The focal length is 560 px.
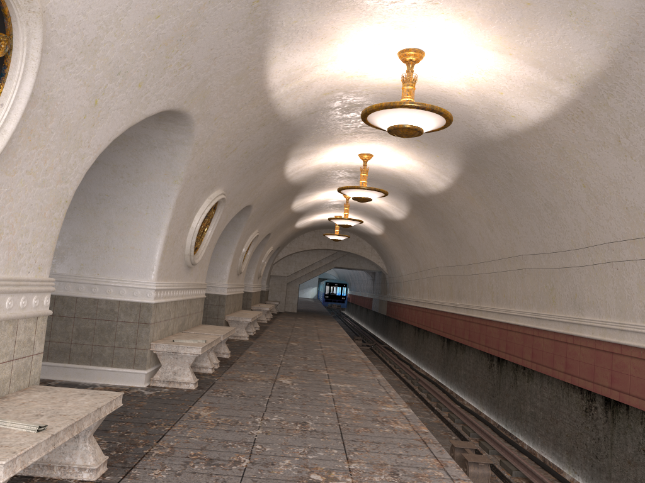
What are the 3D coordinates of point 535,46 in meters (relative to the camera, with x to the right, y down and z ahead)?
(2.06, -1.89, 5.40)

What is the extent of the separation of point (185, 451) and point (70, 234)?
3.48 m

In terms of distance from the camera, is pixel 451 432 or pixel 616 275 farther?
pixel 451 432

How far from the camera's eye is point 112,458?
3940 millimetres

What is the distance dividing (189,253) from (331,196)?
28.3 feet

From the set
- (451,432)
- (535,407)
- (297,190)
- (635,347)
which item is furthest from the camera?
(297,190)

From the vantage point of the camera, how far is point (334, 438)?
498 centimetres

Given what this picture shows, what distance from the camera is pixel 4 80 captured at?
2.76 meters

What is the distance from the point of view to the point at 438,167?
408 inches

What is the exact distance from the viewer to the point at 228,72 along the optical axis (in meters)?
5.21

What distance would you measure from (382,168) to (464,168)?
2.73 m

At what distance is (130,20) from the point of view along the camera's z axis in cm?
347

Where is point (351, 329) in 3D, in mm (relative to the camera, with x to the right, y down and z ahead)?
(1807, 5539, 35209)

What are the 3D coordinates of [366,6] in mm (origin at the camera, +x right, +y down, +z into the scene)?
(401, -2155, 5116)

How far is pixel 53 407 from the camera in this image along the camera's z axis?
322 centimetres

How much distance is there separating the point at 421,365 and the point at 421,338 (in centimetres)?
92

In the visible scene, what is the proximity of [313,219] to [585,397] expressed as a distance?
14305mm

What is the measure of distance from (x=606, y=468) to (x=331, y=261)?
20733 mm

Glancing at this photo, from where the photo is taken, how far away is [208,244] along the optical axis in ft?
28.9

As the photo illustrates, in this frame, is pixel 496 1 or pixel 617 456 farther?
pixel 617 456

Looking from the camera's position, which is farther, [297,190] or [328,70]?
[297,190]

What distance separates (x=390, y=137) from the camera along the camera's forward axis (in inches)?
378

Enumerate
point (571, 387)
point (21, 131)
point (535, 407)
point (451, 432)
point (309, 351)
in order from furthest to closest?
point (309, 351) → point (451, 432) → point (535, 407) → point (571, 387) → point (21, 131)
